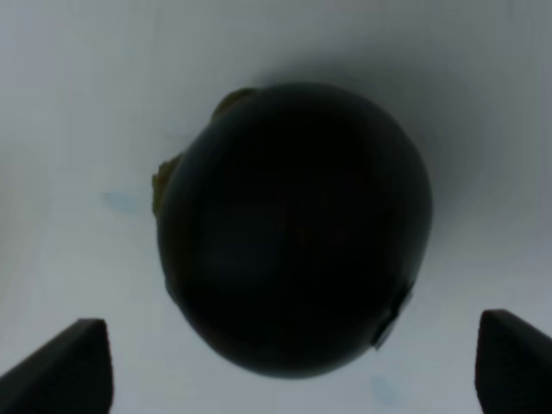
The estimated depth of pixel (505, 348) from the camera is 107 mm.
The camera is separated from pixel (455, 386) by 171 mm.
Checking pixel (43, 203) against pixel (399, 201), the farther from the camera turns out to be pixel (43, 203).
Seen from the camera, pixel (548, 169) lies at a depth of 145 mm.
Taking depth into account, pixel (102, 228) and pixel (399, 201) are 93 mm apart.
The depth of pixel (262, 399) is 178 mm.
